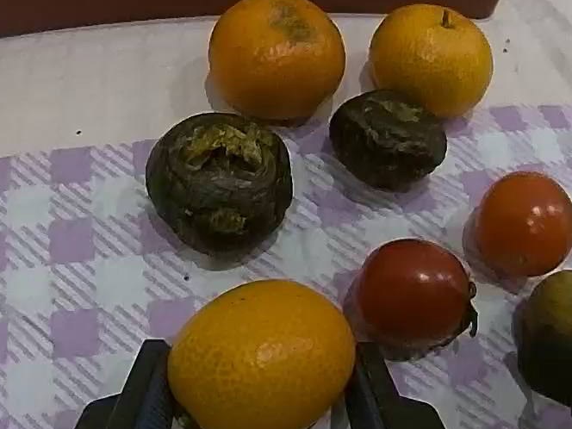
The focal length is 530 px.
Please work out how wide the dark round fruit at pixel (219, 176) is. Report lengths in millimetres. Around 37 millimetres across.
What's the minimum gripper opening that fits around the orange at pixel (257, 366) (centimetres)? My estimate is 3.8 centimetres.
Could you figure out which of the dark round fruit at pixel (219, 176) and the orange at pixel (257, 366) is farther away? My answer is the dark round fruit.
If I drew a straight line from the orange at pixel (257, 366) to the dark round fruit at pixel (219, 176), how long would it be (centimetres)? Close to 5.1 centimetres.
